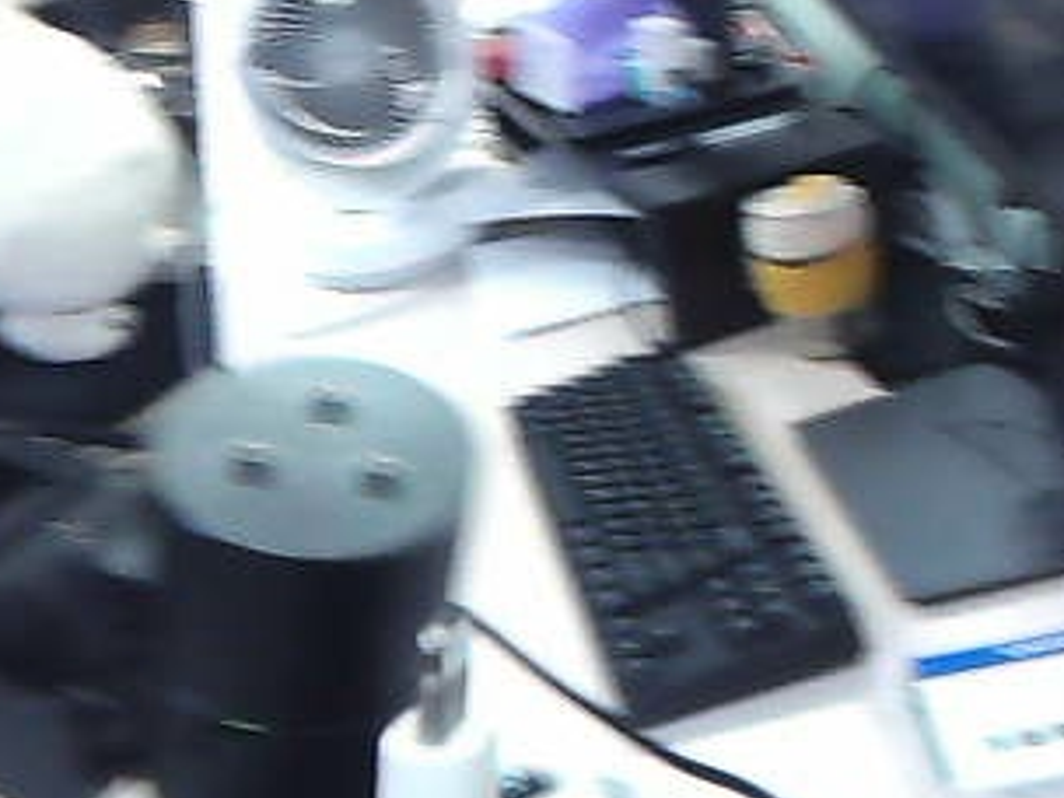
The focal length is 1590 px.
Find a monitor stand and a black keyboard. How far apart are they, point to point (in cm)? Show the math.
Monitor stand: at (985, 477), depth ≈ 97.5 cm
Black keyboard: at (712, 600), depth ≈ 86.9 cm
Gap across the image ≈ 18.2 cm
Depth gap = 97.5 - 86.9 = 10.6 cm
Total distance = √(gap across the image² + depth gap²) = √(18.2² + 10.6²) = 21.1 cm
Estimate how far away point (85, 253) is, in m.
2.139
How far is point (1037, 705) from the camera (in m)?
0.767
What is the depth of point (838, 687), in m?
0.836
